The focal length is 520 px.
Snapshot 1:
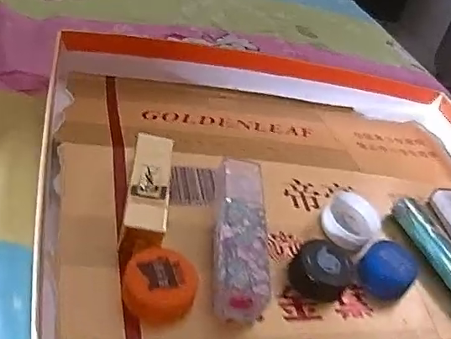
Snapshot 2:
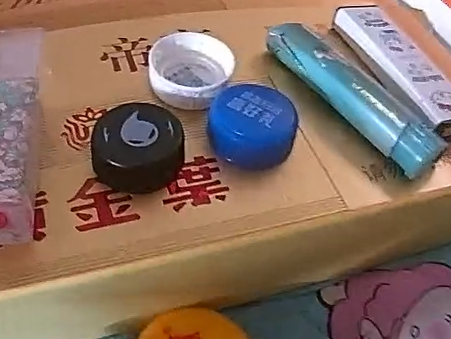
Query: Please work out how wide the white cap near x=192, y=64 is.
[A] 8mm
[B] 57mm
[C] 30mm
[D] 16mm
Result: C
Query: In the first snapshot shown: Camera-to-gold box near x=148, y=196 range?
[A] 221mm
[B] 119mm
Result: A
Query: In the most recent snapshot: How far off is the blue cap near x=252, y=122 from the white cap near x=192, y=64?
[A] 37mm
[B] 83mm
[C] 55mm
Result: A
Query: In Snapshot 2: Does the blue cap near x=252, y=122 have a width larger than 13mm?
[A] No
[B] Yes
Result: B
